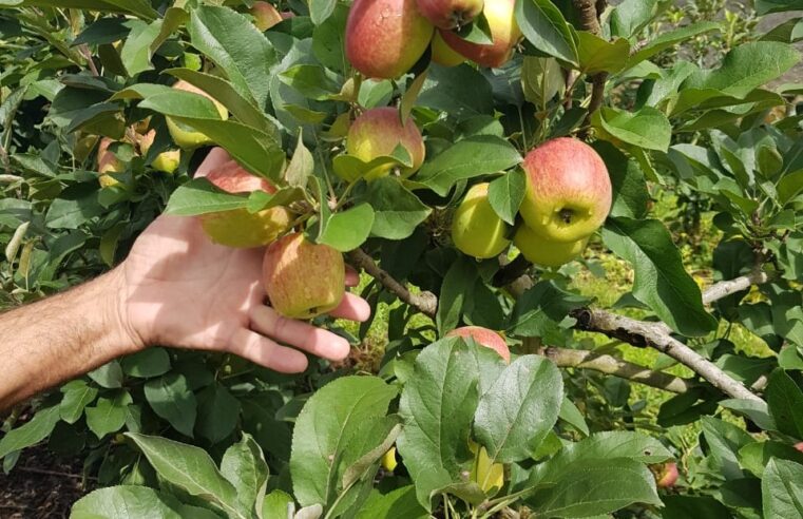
Question: How much length does the green leaf located at column 596, row 488 have? Give it in inches. Use a full sentence.
Answer: The maximum extent of the green leaf located at column 596, row 488 is roughly 3.2 inches.

Question: Width across the ripe apple located at column 566, row 190, please. Give it in inches. Use a full sentence.
Answer: The true width of the ripe apple located at column 566, row 190 is 3.0 inches.

Question: Give the depth of the green leaf located at column 596, row 488 relative to the camera. Give it in inches. Use a full sentence.
Answer: The distance from the camera to the green leaf located at column 596, row 488 comes out to 28.3 inches.

